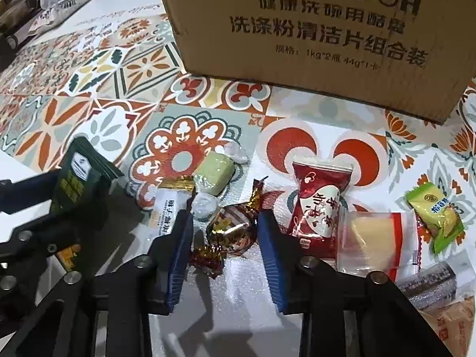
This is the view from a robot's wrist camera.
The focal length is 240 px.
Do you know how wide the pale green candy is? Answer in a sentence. The pale green candy measures 2.0cm across.
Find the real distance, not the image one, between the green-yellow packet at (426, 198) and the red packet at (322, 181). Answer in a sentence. The segment joining the green-yellow packet at (426, 198) and the red packet at (322, 181) has a length of 7.4cm.
